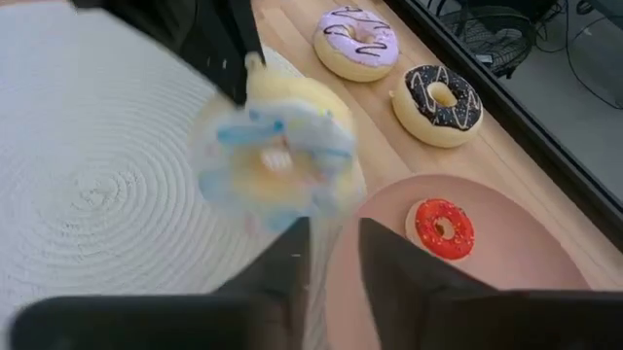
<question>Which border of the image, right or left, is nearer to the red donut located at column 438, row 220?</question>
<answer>right</answer>
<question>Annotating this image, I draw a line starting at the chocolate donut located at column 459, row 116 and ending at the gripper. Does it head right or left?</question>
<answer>left</answer>
